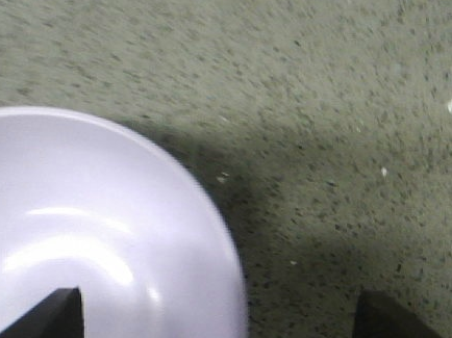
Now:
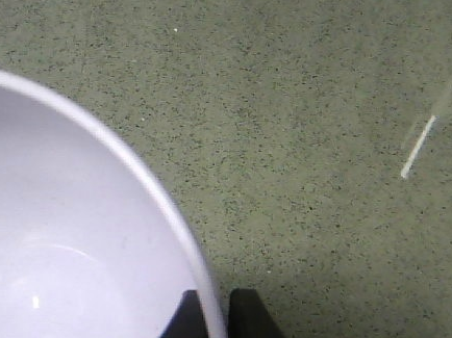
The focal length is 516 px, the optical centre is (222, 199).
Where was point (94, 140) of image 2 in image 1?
moved
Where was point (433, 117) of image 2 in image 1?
out of view
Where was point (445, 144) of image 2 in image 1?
out of view
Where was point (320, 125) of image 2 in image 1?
[430, 128]
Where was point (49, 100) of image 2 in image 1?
moved
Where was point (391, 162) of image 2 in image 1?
out of view
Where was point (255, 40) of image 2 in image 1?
out of view
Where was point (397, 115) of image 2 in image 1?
out of view
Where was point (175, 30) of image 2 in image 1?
out of view
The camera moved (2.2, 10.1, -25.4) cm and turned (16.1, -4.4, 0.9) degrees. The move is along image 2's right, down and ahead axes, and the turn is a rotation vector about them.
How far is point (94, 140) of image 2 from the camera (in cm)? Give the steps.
Same point in image 1: it moved, so can't triangulate
Depth by eye ~ 13.8 cm
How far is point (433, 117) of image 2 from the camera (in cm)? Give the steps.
Same point in image 1: out of view, so can't triangulate
Depth by eye ~ 49.0 cm
